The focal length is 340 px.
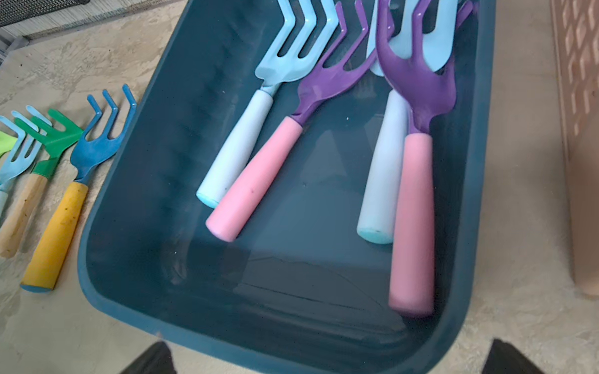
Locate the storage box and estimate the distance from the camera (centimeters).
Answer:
(126, 213), 26.2 centimeters

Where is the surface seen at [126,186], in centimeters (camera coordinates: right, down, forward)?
(-12.6, -0.1, 26.2)

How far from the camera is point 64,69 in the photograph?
53.6cm

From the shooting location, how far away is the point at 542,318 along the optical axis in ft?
0.574

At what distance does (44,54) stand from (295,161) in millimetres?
550

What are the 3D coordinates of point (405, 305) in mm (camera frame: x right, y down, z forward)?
(59, 60, 180)

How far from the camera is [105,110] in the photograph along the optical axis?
1.450 feet

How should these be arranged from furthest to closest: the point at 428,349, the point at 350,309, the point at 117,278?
1. the point at 117,278
2. the point at 350,309
3. the point at 428,349

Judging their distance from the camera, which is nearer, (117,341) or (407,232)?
(407,232)

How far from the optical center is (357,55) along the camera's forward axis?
0.295 m

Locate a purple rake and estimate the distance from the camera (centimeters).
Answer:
(414, 213), 19.8 centimeters

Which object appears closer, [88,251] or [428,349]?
[428,349]

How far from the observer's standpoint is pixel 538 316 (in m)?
0.176

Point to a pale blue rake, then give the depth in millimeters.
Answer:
(380, 173), 222 millimeters

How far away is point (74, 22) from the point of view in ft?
2.029

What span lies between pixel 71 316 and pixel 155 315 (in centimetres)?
18.7

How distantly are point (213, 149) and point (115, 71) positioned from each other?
251mm

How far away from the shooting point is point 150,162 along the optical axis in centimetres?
27.6

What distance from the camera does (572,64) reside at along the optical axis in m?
0.193

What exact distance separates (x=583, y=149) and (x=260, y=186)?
208 mm
